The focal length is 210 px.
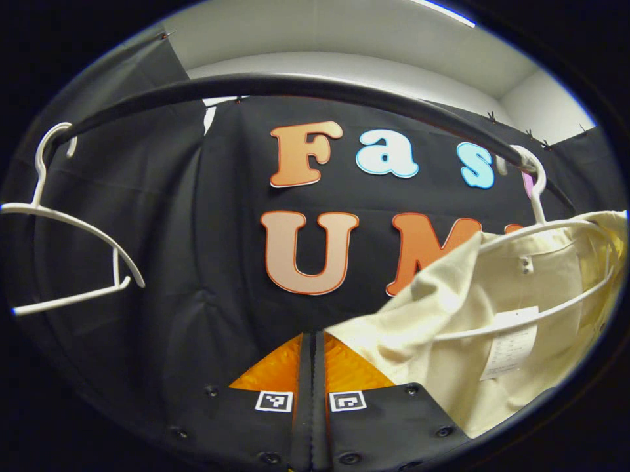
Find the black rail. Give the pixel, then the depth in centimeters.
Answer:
(287, 85), 9.3 centimeters

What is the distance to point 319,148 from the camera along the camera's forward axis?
2.540 ft

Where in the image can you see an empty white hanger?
[71,219]

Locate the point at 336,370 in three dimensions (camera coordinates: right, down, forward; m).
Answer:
(0.011, 0.076, 0.084)

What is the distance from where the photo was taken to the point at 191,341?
0.61 m

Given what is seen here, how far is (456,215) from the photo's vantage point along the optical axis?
66.5cm

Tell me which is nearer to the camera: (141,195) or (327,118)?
(141,195)

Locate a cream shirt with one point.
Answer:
[483, 308]

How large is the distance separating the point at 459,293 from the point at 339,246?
23.04 inches

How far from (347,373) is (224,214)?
2.743 ft

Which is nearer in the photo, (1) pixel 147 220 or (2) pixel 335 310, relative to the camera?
(1) pixel 147 220

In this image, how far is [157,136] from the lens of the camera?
1.645ft

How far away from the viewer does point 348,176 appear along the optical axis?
0.75 meters

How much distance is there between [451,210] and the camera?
2.199ft

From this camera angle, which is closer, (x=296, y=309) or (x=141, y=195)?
(x=141, y=195)

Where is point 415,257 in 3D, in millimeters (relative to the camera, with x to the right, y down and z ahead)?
(349, 83, 670)

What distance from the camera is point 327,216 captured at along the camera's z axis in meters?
0.73

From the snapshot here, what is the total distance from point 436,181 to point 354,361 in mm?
828

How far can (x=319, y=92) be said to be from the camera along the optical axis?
0.320ft

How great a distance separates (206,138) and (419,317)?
3.745 feet
